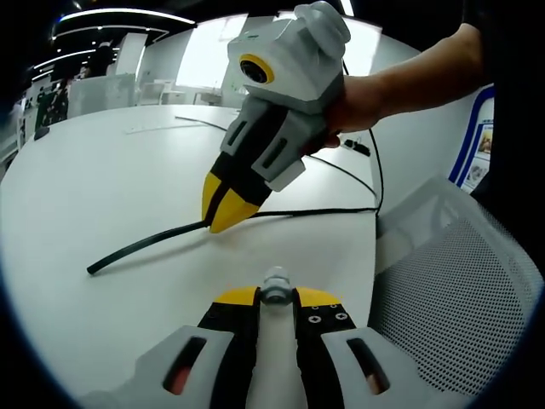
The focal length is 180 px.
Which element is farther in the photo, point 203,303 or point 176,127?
point 176,127

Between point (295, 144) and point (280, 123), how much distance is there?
0.03 meters

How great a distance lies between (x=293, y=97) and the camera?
11.0cm

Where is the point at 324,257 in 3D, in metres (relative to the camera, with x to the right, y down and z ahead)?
(0.054, 0.057, 0.192)

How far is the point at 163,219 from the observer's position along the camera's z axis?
160mm

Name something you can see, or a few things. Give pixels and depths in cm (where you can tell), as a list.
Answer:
- cable [145,244]
- gland [276,283]: 11.5 cm

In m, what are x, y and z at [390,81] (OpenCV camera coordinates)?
(0.118, -0.129, 0.123)

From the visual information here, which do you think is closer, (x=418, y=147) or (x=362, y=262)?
(x=362, y=262)

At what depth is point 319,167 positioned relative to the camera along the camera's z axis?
505mm

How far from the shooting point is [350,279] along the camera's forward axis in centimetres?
17.4

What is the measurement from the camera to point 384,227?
31.0 centimetres

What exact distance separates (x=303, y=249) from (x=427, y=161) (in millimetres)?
2462

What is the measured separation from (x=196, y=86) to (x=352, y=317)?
4549 millimetres

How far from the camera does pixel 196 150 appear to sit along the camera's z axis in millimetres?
336

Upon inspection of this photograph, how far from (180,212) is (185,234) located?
0.04 meters

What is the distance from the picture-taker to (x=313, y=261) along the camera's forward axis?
0.600 feet

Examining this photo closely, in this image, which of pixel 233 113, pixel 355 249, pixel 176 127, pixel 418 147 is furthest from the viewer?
pixel 418 147

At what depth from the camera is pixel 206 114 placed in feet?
2.51
